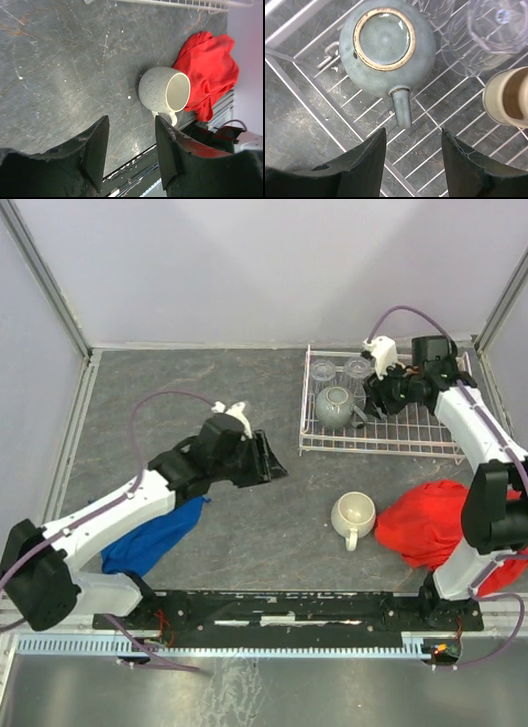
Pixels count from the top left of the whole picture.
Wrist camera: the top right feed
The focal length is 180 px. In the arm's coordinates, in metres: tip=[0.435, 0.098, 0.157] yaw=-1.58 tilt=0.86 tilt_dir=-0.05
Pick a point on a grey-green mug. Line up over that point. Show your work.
Grey-green mug: at (386, 39)
Where the gripper would land: (411, 128)
Error right in the picture ≈ -0.023 m
Error up in the picture ≈ 0.080 m
Picture right, in the arm's axes = (cos(yaw), sin(yaw)) = (cos(-1.58), sin(-1.58)) = (-0.009, -1.000)
Picture up, in the arm's axes = (-sin(yaw), cos(yaw)) = (1.000, -0.009)
Move = error right · picture right + error up · picture up = -0.023 · (-0.009, -1.000) + 0.080 · (1.000, -0.009) = (0.080, 0.022) m
New position = tip + move = (0.435, 0.098) + (0.080, 0.022) = (0.515, 0.120) m
Length of the move = √(0.080² + 0.022²) = 0.083 m
Lined up to begin with (within 0.02 m)? 0.083 ≥ 0.02, so no
